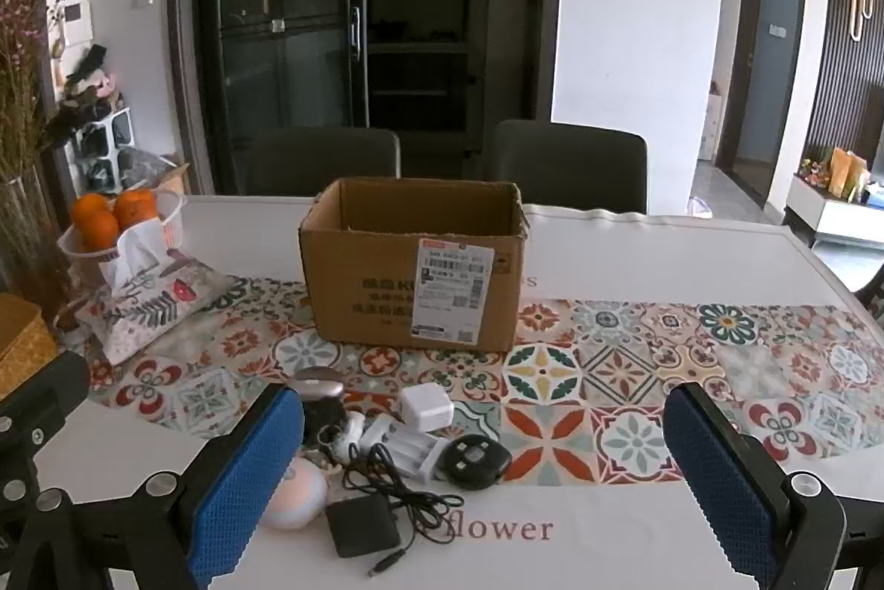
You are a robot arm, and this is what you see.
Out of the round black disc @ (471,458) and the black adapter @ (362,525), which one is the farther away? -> The round black disc
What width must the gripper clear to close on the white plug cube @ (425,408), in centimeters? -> 5.2 cm
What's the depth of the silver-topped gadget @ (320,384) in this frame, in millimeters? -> 436 mm
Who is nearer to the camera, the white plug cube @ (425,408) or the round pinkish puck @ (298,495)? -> The round pinkish puck
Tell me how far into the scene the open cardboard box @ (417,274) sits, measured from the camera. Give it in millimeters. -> 466 mm
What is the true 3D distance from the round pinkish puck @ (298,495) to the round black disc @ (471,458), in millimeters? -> 153 mm
